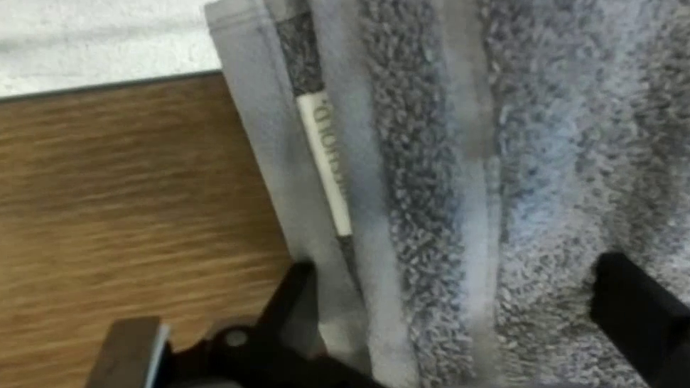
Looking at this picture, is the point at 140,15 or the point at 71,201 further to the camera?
the point at 140,15

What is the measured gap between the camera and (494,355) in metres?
0.16

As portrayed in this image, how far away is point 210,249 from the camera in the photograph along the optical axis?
0.15 metres

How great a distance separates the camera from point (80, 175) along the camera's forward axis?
0.451 feet

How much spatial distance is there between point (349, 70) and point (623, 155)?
77 mm

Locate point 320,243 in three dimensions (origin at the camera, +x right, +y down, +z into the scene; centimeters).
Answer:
(-0.7, 1.4, 14.6)

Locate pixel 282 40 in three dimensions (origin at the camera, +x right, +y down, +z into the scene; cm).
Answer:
(-1.5, -3.6, 12.5)

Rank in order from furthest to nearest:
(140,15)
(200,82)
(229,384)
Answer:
(140,15)
(200,82)
(229,384)

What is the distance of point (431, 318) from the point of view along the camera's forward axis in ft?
0.49

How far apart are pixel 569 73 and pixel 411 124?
1.58 inches

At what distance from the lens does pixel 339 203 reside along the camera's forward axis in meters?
0.14

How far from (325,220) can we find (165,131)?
47 millimetres

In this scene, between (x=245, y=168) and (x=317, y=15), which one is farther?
(x=245, y=168)

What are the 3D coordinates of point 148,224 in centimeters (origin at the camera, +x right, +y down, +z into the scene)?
(-5.3, 0.9, 14.4)

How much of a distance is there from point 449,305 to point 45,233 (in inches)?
4.38

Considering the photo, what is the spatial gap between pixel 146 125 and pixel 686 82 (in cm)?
13.7

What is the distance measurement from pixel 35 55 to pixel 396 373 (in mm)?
798

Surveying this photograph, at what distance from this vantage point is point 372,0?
4.59 inches

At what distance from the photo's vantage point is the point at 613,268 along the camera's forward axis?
0.14 m

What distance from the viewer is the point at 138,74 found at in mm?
782

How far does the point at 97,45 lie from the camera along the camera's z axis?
767 mm

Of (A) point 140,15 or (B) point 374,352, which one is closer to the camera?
(B) point 374,352

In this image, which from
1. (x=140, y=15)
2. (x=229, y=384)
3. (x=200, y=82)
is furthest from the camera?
(x=140, y=15)
